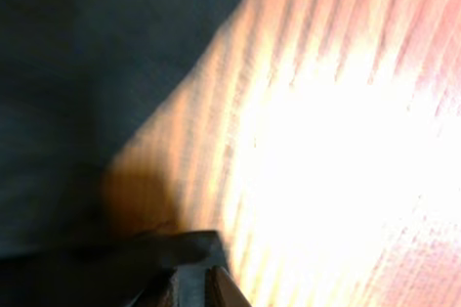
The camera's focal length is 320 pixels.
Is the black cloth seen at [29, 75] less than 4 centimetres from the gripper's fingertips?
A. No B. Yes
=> A.
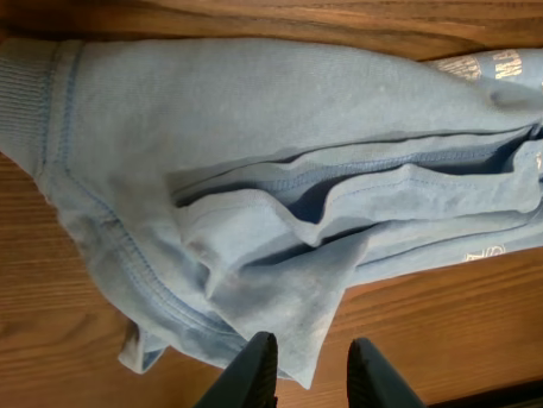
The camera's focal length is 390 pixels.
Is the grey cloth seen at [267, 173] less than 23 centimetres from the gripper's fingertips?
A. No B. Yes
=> B.
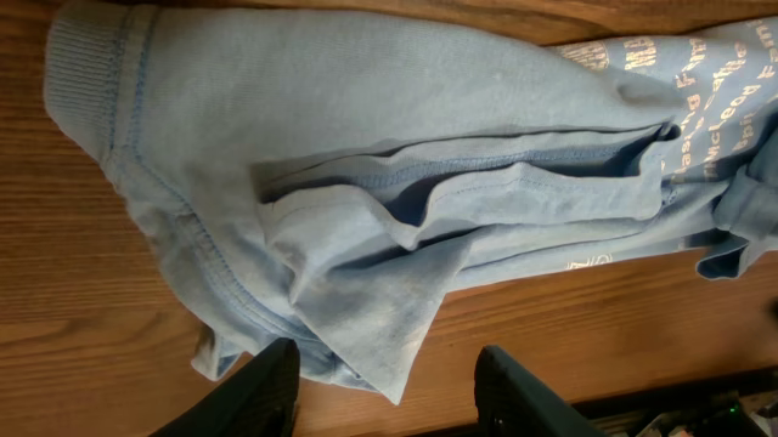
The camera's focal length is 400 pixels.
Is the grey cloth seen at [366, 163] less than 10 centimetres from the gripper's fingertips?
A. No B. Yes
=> B.
